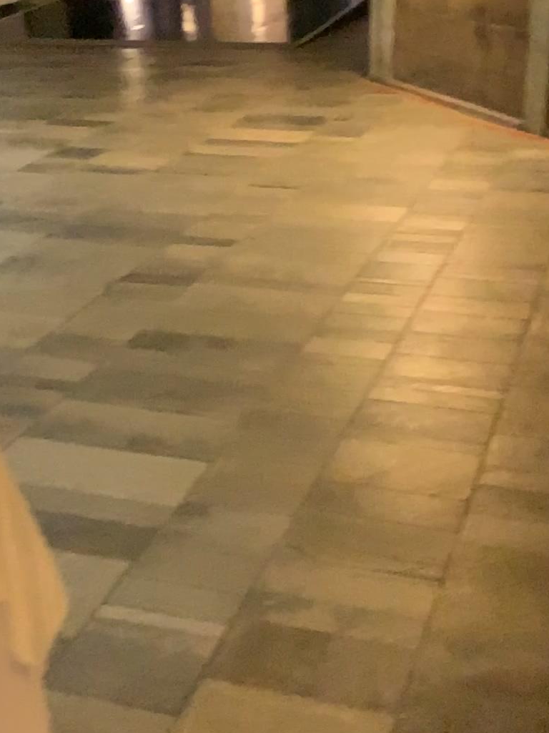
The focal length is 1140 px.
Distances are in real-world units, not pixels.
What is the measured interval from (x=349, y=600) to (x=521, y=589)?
0.39m

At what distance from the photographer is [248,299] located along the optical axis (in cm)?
425

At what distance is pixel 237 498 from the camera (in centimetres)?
295

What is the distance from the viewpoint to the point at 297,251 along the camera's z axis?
4.74 metres

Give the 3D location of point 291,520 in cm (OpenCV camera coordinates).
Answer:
(4, 38, 286)

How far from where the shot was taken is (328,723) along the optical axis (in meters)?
2.18

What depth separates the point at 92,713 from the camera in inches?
86.7

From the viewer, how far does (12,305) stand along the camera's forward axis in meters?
4.27

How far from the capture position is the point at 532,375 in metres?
3.61

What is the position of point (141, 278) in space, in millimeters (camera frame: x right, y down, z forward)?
(-529, -349, 4491)

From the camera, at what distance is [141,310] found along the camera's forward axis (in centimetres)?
419

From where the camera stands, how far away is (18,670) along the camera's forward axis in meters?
1.89

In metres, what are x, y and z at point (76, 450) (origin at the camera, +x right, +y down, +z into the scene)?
(-0.56, 0.24, 3.22)

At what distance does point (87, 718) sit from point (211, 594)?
0.46 metres
